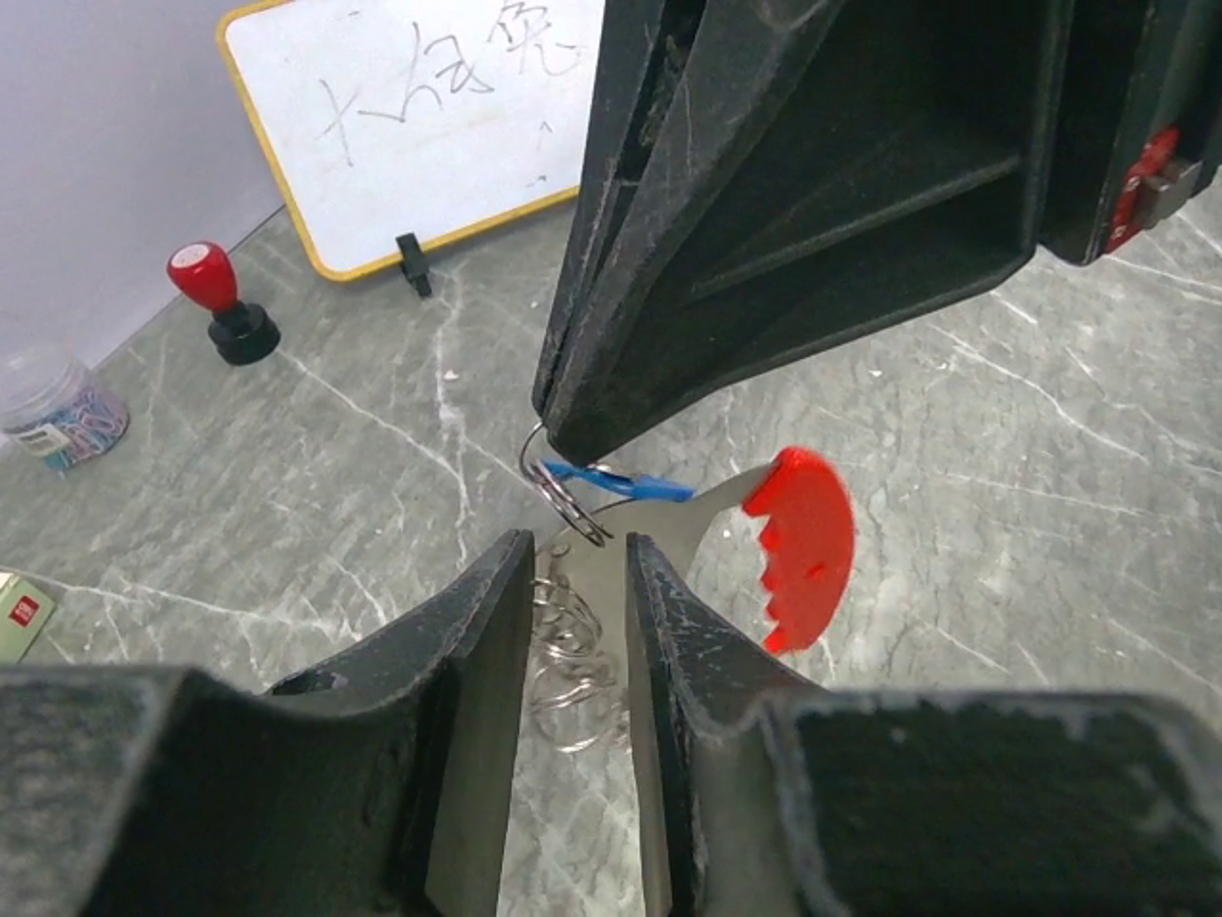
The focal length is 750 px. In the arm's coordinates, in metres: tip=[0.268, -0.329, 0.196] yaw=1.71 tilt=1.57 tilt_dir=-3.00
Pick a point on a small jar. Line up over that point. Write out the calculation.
Small jar: pixel (62, 415)
Spot straight below the gripper: (615, 557)
Error right in the image ≈ -0.357 m
Error up in the image ≈ 0.220 m
Image right, in the arm's axes = (cos(yaw), sin(yaw)) = (cos(1.71), sin(1.71)) = (-0.139, 0.990)
Image up, in the arm's axes = (-sin(yaw), cos(yaw)) = (-0.990, -0.139)
Move = error right * image right + error up * image up = -0.357 * (-0.139, 0.990) + 0.220 * (-0.990, -0.139) = (-0.168, -0.384) m
Target = tip + move = (0.268, -0.329) + (-0.168, -0.384) = (0.100, -0.713) m
Distance to move = sqrt((-0.168)^2 + (-0.384)^2) = 0.419 m
Lined up to begin with (within 0.02 m)? 0.419 >= 0.02, so no
